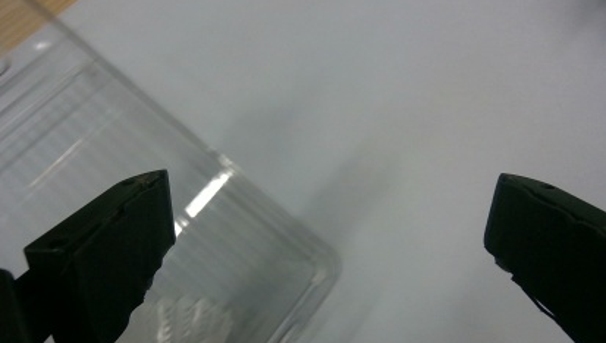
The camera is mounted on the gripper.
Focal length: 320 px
does point 594,110 sit closer to the lens than point 410,295 does
True or false? Answer: False.
Has point 213,258 got more than 10 cm of space between it and the camera? True or false? Answer: True.
Can you tell how far point 251,216 is from the camera, in cm? Answer: 22.2
I need to know: is point 276,65 over 20 cm from the camera? True or false? Answer: True.
